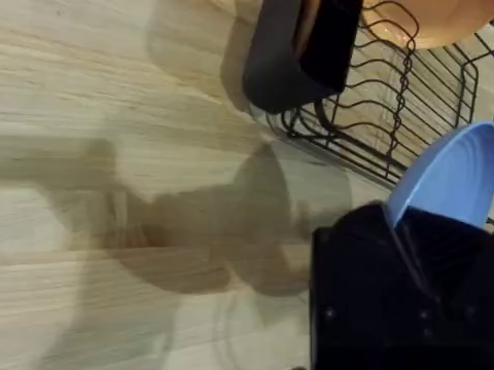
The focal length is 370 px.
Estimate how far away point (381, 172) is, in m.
0.516
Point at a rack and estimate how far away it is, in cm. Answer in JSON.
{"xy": [415, 90], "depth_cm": 56.9}
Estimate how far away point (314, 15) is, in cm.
29.2
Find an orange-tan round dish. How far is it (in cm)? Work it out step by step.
Position in the image: (449, 19)
Edges: (366, 24), (485, 24)
Size in the image = 485 - 366 = 119 px
Real size ≈ 15.2 cm
Distance = focal length · real size / size in the image = 370 · 15.2 / 119 = 47.3 cm
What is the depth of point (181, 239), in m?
0.338
